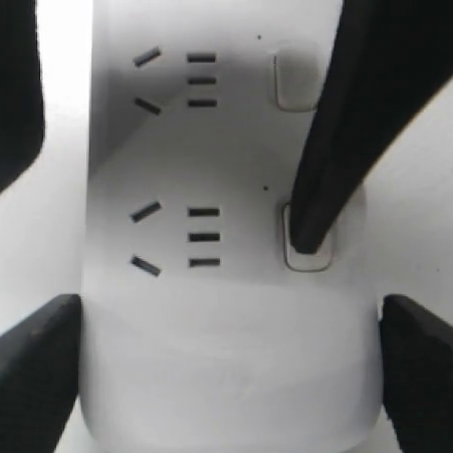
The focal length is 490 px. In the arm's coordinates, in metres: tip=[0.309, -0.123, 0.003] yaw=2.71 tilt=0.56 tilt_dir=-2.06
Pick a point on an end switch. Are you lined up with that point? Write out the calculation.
End switch: pixel (309, 258)
Spot straight below the gripper: (236, 350)
Error right in the picture: about 0.018 m
Error up in the picture: about 0.021 m
Picture right, in the arm's axes = (cos(yaw), sin(yaw)) = (cos(2.71), sin(2.71)) = (-0.908, 0.418)
Picture up, in the arm's axes = (-sin(yaw), cos(yaw)) = (-0.418, -0.908)
Move = error right * picture right + error up * picture up = 0.018 * (-0.908, 0.418) + 0.021 * (-0.418, -0.908) = (-0.025, -0.012) m
Target = tip + move = (0.309, -0.123) + (-0.025, -0.012) = (0.284, -0.135) m
Length of the move = sqrt((-0.025)^2 + (-0.012)^2) = 0.028 m
Lined up (within 0.02 m)? 0.028 >= 0.02, so no
